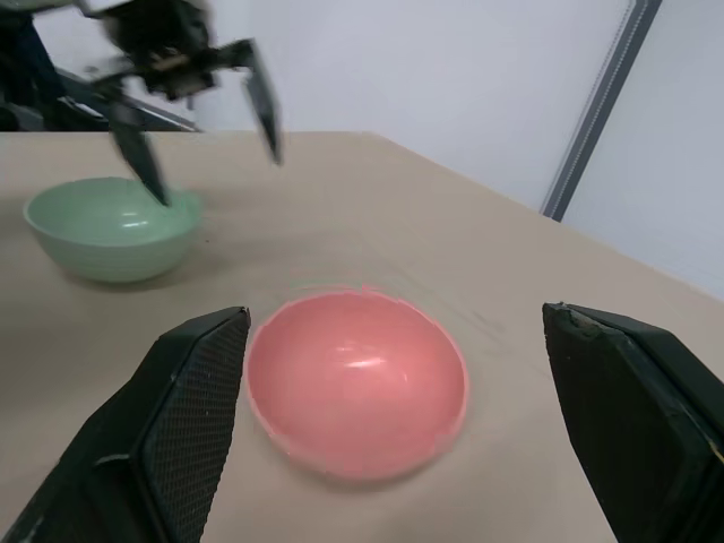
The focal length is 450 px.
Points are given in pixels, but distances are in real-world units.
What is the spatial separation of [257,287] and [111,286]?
0.379ft

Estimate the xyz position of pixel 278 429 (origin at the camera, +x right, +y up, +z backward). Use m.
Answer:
(-0.043, -0.090, -0.252)

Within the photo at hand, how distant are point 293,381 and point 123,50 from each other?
0.229 metres

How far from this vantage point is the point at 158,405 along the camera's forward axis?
0.202ft

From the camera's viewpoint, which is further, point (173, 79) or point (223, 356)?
point (173, 79)

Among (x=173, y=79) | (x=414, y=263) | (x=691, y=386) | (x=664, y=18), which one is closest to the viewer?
(x=691, y=386)

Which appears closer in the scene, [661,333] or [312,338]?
[661,333]

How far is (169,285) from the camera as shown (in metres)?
0.370

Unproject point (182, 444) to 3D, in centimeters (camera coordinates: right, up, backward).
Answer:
(-2.6, -2.6, -6.6)

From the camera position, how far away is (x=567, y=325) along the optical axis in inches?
3.48

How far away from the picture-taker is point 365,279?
44.5 centimetres

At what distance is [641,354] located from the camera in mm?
69

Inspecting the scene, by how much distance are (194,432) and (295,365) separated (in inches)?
9.23

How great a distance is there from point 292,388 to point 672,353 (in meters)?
0.246

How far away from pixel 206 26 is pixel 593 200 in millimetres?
812

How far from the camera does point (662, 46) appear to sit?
77.4 cm

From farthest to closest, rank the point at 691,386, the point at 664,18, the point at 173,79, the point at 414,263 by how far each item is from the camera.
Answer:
the point at 664,18, the point at 414,263, the point at 173,79, the point at 691,386

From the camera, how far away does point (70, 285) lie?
0.345 metres

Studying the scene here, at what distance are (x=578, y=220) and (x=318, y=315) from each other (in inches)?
29.44

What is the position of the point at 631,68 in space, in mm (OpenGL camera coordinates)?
(510, 372, -809)

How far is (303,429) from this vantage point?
0.268 meters

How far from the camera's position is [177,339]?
0.075 meters

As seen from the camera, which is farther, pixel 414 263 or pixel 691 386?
pixel 414 263
